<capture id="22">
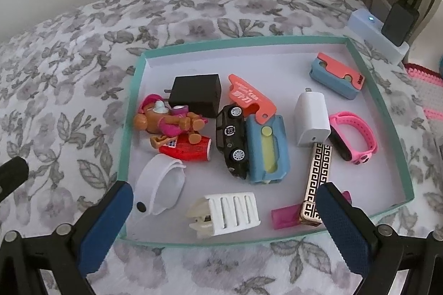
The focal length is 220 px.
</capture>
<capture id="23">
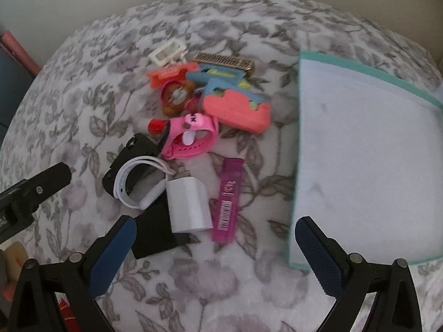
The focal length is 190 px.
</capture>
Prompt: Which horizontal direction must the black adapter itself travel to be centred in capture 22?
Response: Left

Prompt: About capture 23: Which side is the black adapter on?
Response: Left

